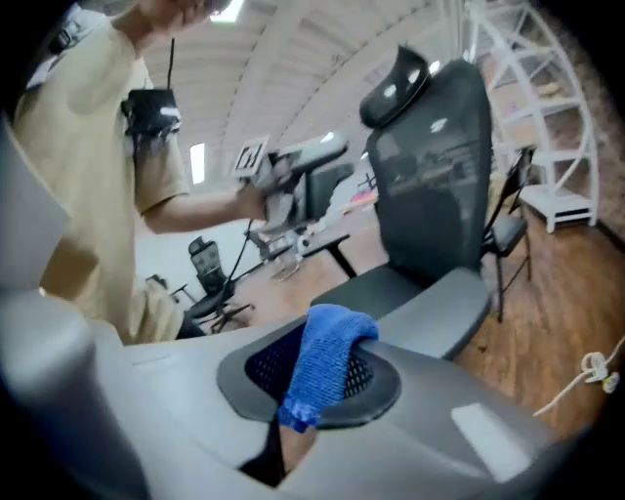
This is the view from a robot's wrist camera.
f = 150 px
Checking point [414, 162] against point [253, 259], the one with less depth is point [414, 162].
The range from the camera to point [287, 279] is 2.2 meters.
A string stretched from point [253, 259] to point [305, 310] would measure 2.9 meters.
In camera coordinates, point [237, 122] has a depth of 2.0 meters.
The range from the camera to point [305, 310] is 1.3 meters.
